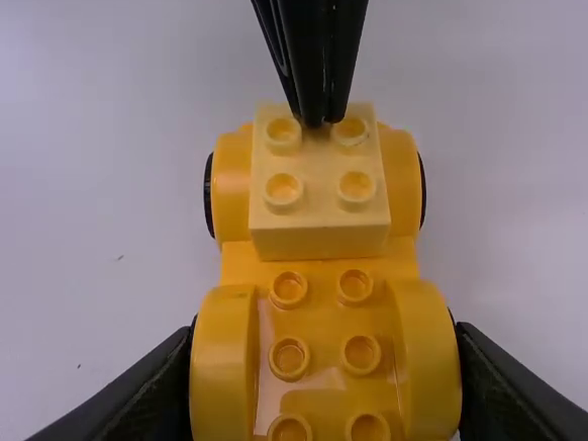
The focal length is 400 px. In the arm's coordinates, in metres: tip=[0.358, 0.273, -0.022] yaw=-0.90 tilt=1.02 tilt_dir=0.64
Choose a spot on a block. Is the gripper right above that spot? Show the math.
Block: pixel (318, 242)
Spot straight below the gripper: (327, 348)
Error right in the picture ≈ -0.002 m
Error up in the picture ≈ 0.020 m
Picture right, in the arm's axes = (cos(yaw), sin(yaw)) = (cos(-0.90), sin(-0.90)) = (0.622, -0.783)
Picture up, in the arm's axes = (-sin(yaw), cos(yaw)) = (0.783, 0.622)
Move = error right × picture right + error up × picture up = -0.002 × (0.622, -0.783) + 0.020 × (0.783, 0.622) = (0.014, 0.014) m
Target = tip + move = (0.358, 0.273) + (0.014, 0.014) = (0.372, 0.287) m
Distance to move = √(0.014² + 0.014²) = 0.01980 m
Lined up (within 0.02 m)? 0.01980 < 0.02, so yes
